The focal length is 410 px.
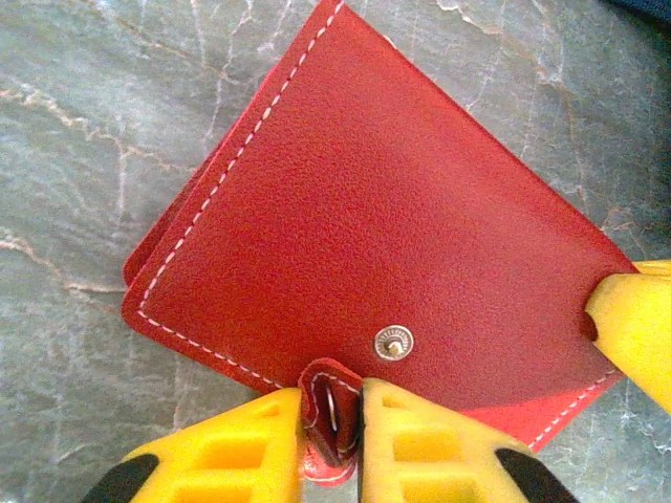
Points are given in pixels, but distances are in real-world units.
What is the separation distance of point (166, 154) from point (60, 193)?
21 mm

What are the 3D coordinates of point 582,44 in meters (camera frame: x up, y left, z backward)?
(0.069, -0.084, -0.136)

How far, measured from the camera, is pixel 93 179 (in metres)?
0.082

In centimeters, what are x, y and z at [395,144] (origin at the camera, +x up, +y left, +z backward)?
(2.2, -1.3, -8.4)

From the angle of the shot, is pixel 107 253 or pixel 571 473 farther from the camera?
pixel 571 473

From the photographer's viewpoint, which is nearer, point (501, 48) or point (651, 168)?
point (501, 48)

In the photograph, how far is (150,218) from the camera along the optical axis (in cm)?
8.6

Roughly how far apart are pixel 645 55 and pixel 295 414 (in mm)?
174

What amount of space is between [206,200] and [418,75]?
50 mm

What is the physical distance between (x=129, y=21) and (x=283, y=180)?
47 mm

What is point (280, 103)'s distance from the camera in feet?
0.259

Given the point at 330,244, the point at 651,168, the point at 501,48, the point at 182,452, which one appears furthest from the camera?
the point at 651,168

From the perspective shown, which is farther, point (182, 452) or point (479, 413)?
point (479, 413)

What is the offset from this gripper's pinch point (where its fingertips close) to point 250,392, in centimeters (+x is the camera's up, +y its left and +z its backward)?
(0.3, 2.0, 0.0)

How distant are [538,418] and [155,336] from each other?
94 mm

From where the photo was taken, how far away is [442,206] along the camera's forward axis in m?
0.088

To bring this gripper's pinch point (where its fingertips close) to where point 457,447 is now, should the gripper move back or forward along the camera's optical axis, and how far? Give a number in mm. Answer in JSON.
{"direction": "back", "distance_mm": 26}

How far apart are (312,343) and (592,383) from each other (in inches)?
2.88

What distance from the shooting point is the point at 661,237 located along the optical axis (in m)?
0.153

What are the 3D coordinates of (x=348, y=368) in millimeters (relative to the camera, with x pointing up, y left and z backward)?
(-26, -4, -91)

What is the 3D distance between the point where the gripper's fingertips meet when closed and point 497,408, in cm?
4.1

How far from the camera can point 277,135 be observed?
0.080 m

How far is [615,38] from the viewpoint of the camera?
0.467 ft

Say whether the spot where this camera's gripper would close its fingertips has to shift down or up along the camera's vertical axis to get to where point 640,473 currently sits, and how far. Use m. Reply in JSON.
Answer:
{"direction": "down", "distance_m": 0.046}

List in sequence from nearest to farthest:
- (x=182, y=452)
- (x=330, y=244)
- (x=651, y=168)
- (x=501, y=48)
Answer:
(x=182, y=452) < (x=330, y=244) < (x=501, y=48) < (x=651, y=168)

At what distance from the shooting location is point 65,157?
0.080m

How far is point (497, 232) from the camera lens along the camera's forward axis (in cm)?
9.1
